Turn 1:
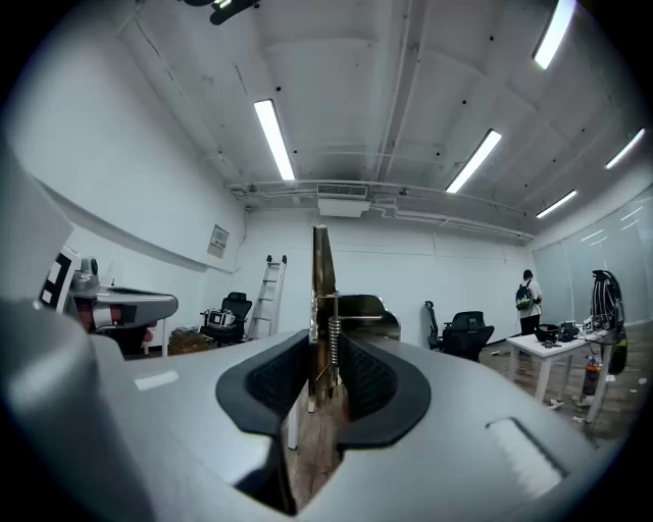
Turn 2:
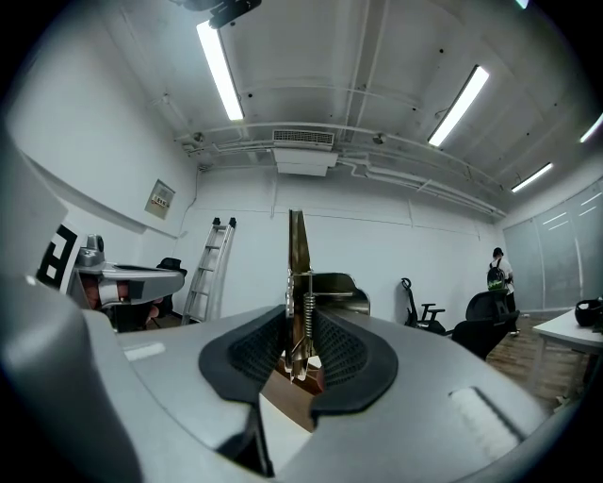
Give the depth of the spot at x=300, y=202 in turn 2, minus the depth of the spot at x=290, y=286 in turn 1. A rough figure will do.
-2.4 metres
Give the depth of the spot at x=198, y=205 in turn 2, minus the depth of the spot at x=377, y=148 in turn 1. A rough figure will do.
1.7 metres
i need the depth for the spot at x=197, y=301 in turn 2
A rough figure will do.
8.8 metres
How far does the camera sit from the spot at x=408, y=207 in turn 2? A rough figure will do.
11.1 metres
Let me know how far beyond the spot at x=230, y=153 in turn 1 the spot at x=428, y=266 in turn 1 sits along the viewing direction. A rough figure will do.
3.7 metres
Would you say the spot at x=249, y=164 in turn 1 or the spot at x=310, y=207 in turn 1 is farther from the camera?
the spot at x=310, y=207 in turn 1
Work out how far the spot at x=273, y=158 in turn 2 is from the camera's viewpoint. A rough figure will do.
11.4 metres
